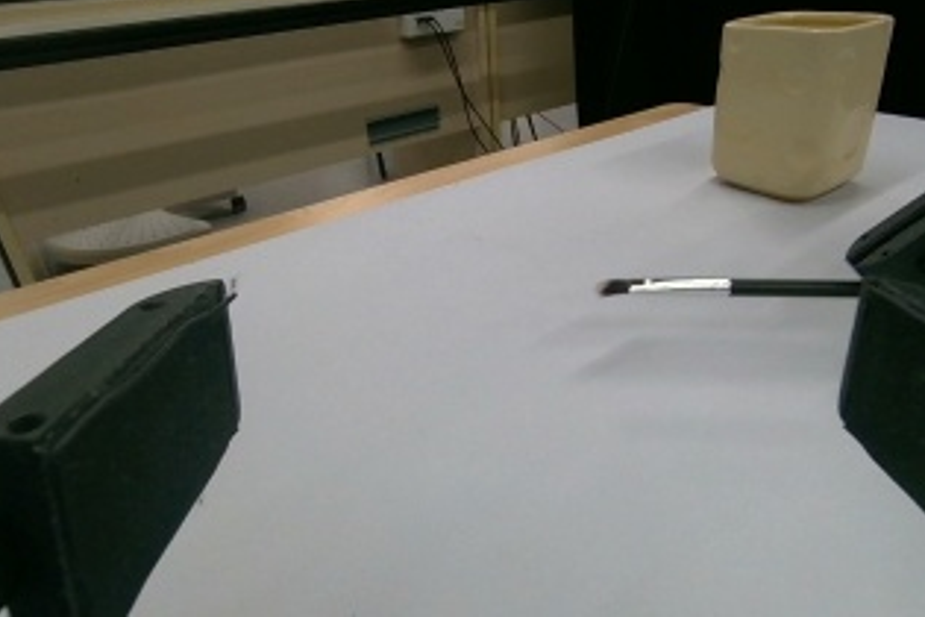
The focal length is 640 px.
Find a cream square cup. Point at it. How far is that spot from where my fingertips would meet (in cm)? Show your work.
Where the fingertips would meet: pixel (522, 306), depth ~ 11.4 cm
Cream square cup: pixel (803, 71), depth ~ 38.2 cm
Forward = object depth - fingertip depth = 38.2 - 11.4 = 26.8 cm
Right of the fingertips ~ 19.2 cm
Down from the fingertips ~ -12.3 cm
Total distance = sqrt(forward**2 + right**2 + down**2) = sqrt(26.8**2 + 19.2**2 + (-12.3)**2) = 35.2 cm
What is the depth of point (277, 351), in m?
0.306
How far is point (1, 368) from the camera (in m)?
0.308
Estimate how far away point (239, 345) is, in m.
0.312
